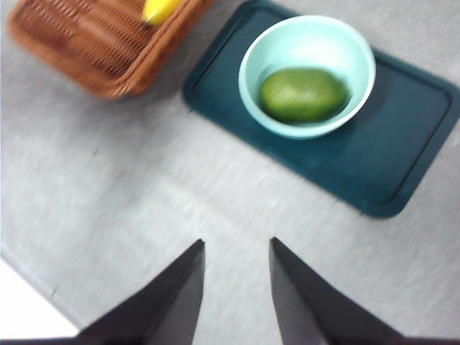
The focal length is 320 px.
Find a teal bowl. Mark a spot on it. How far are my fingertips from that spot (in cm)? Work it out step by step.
Where the fingertips would meet: at (238, 249), depth ≈ 12.3 cm
Teal bowl: at (359, 49), depth ≈ 30.0 cm
Ahead = object depth − fingertip depth = 30.0 − 12.3 = 17.7 cm
Right of the fingertips ≈ 11.3 cm
Down from the fingertips ≈ -14.2 cm
Total distance = √(ahead² + right² + down²) = √(17.7² + 11.3² + (-14.2)²) = 25.3 cm
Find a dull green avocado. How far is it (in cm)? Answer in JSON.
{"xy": [302, 94], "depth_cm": 30.2}
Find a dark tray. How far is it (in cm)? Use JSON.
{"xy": [417, 136], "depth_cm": 32.4}
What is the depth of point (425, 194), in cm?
31.3
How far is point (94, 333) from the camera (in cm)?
6.8
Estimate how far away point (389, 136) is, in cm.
32.9
